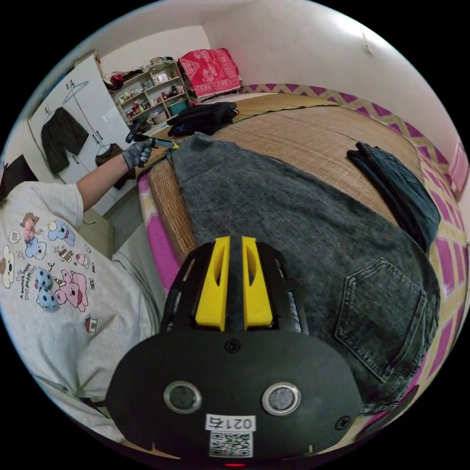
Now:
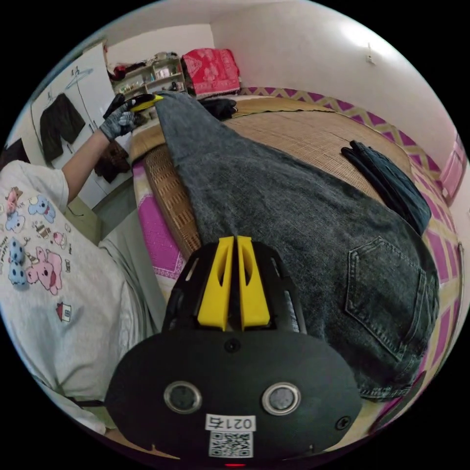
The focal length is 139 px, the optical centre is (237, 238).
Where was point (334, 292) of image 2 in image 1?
[327, 317]
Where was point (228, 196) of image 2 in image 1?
[229, 217]
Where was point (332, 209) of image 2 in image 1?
[333, 230]
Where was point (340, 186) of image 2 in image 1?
[344, 200]
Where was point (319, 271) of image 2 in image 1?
[314, 298]
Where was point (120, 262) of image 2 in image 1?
[134, 274]
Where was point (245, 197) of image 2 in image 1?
[245, 218]
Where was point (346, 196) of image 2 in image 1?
[350, 212]
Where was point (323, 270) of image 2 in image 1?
[318, 297]
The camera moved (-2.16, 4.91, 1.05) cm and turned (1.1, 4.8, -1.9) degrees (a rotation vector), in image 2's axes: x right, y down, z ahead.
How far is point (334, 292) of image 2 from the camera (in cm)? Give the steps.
In image 1: (327, 317)
Lens distortion: too large to triangulate
Depth ≈ 15.6 cm
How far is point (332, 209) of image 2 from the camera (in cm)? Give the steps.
In image 1: (333, 230)
Lens distortion: too large to triangulate
Depth ≈ 23.0 cm
